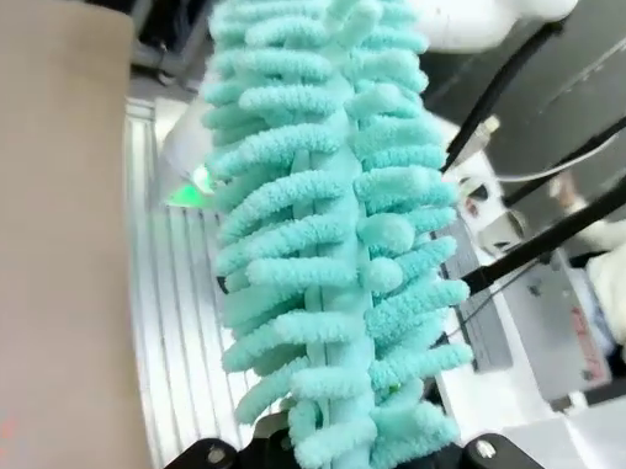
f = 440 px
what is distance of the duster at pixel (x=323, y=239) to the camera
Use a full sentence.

In this image, the depth of the duster at pixel (x=323, y=239) is roughly 4.1 inches.

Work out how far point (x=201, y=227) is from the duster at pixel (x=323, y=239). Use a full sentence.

Point (x=201, y=227) and the duster at pixel (x=323, y=239) are 28.1 inches apart.

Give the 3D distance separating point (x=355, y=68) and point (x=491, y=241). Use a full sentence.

Between point (x=355, y=68) and point (x=491, y=241), the distance is 40.5 inches.

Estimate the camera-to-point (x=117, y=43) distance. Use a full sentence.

Seen from the camera, point (x=117, y=43) lies at a depth of 29.4 inches.

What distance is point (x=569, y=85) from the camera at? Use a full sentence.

From the viewpoint of this photo, point (x=569, y=85) is 82.9 inches away.

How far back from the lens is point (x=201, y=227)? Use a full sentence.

Point (x=201, y=227) appears at a camera distance of 31.1 inches.

